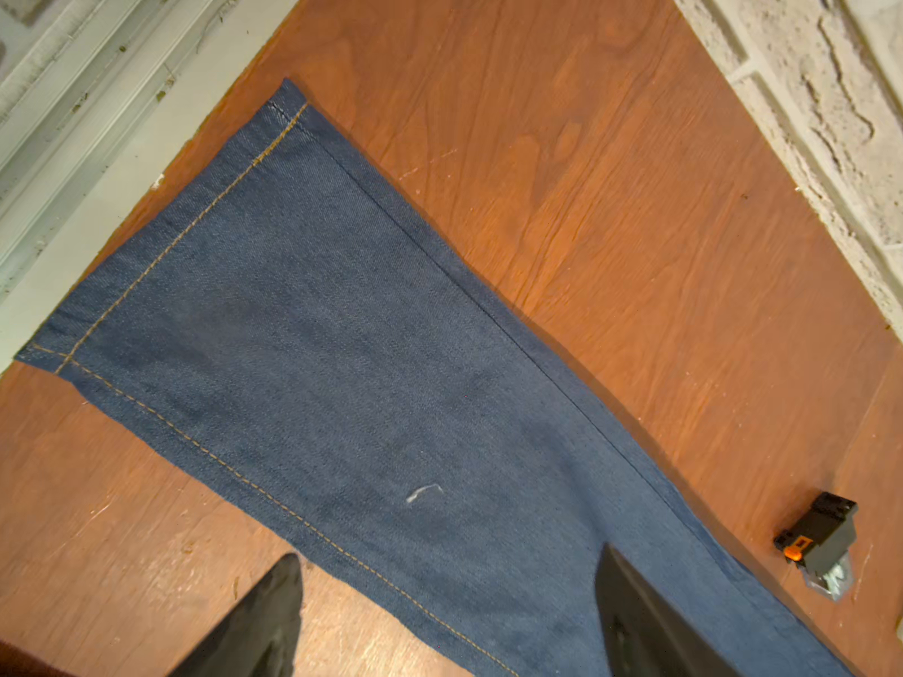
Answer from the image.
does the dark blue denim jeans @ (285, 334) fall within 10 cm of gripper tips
nope

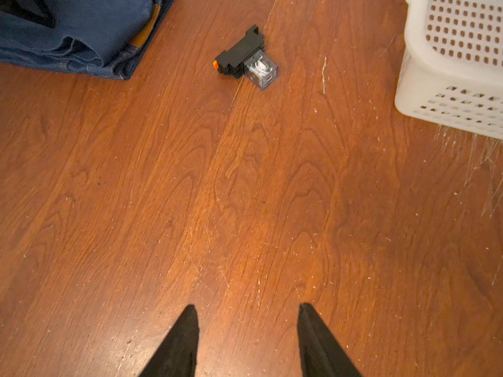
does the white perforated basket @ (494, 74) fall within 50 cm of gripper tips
yep

